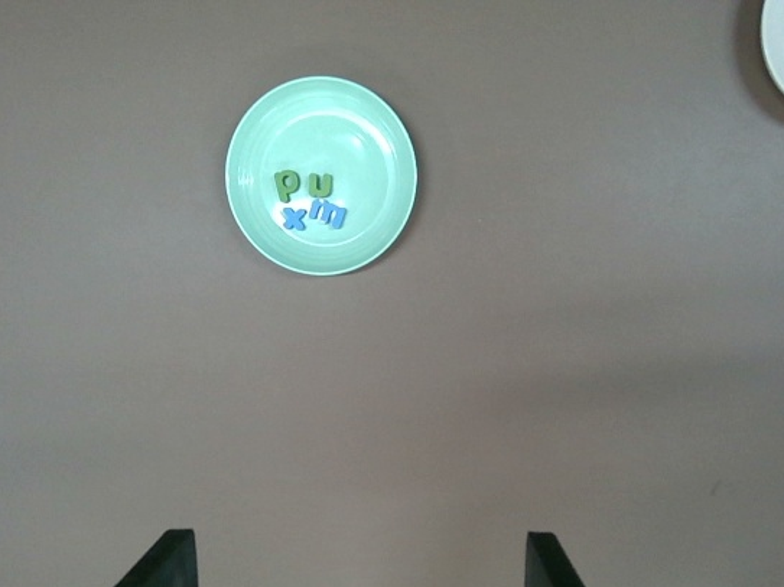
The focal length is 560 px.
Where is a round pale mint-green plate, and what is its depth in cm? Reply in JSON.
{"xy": [322, 162], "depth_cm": 59.4}
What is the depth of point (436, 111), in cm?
58.4
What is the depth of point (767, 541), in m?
0.65
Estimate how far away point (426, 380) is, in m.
0.63
